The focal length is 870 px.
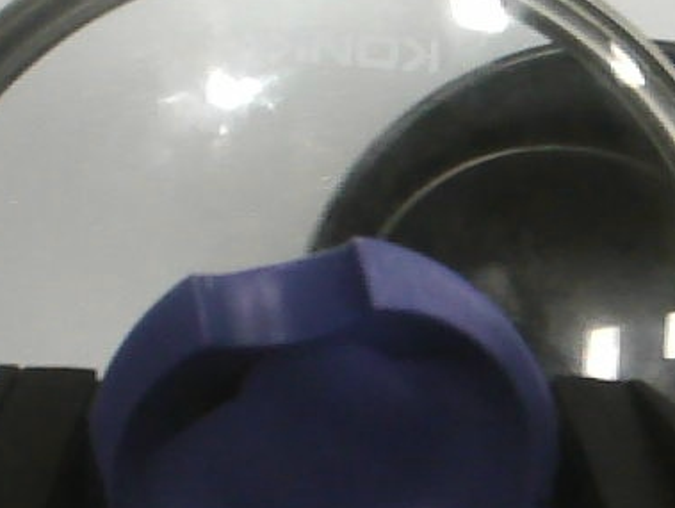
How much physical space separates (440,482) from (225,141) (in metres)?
0.234

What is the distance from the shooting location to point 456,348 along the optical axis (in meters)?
0.097

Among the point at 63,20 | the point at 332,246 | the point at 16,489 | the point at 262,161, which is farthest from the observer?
the point at 262,161

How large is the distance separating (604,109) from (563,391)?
0.126 m

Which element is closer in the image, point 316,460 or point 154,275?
point 316,460

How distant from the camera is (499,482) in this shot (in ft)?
0.326

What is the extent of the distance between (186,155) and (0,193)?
7.0 centimetres

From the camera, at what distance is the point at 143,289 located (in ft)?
1.049

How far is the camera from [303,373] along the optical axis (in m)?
0.099

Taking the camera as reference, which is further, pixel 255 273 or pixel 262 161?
pixel 262 161

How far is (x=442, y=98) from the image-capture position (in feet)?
0.790

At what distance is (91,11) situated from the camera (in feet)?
0.522

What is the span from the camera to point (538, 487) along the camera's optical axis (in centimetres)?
9.8

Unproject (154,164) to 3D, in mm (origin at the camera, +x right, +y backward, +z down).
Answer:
(-68, -320, -33)

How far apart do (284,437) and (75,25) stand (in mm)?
96

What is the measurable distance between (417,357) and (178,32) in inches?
9.77

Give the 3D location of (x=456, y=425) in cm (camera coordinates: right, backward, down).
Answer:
(1.4, -10.1, 2.0)

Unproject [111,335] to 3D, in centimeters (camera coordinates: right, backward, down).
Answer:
(-8.3, -31.9, 3.0)

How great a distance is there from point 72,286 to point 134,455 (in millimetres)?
236

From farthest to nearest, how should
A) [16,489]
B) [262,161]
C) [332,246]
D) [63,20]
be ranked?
[262,161]
[332,246]
[63,20]
[16,489]

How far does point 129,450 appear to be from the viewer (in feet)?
0.315

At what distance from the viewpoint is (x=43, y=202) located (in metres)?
0.322

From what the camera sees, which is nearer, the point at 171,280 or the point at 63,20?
the point at 63,20
